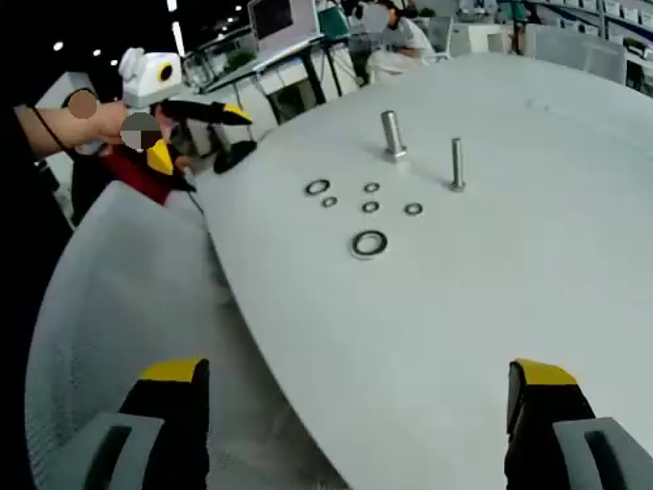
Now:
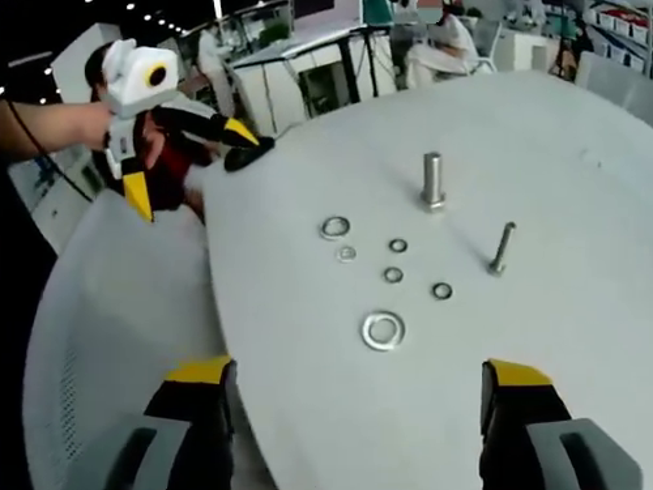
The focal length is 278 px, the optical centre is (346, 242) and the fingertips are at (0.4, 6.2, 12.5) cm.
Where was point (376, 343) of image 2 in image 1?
[363, 254]
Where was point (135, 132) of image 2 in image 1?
[147, 119]
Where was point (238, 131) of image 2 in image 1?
[235, 112]
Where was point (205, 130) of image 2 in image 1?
[207, 115]
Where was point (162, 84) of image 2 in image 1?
[170, 79]
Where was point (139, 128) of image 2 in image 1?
[152, 117]
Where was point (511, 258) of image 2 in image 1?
[469, 177]
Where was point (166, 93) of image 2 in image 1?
[173, 87]
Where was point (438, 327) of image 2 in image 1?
[413, 234]
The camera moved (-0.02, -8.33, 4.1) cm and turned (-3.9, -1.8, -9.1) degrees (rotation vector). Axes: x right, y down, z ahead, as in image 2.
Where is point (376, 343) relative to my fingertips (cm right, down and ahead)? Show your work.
Match in image 1: (363, 254)
Lens distortion: small
Corrected for the turn = (363, 254) rotated by (3.9, 1.8, 9.1) degrees = (371, 238)
Parallax in y = 238 - 343 = -105 px
Pixels from centre = 238 - 242 = -4 px
Depth = (focal length * move down - pixels from centre * move ahead) / parallax = (278 * (-8.33) - (-4) * 4.1) / (-105) = (-2315.74 - (-16.4)) / (-105) = -2299.34 / (-105) = 21.9 cm
Right of the camera ≈ 2.5 cm
Down from the camera ≈ 8.3 cm
From the fingertips = (right, down, depth) - fingertips = (2.5, 8.3, 21.9) - (0.4, 6.2, 12.5) = (2.1, 2.1, 9.4) cm
Between the fingers? no
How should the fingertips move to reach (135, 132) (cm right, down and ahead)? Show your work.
Match in image 1: (147, 119)
Lens distortion: too large to triangulate
Depth ≈ 16.6 cm
Right of the camera ≈ -17.4 cm
Down from the camera ≈ -9.1 cm
From the fingertips = (right, down, depth) - fingertips = (-17.4, -9.1, 16.6) - (0.4, 6.2, 12.5) = (-17.8, -15.3, 4.1) cm
Between the fingers? no
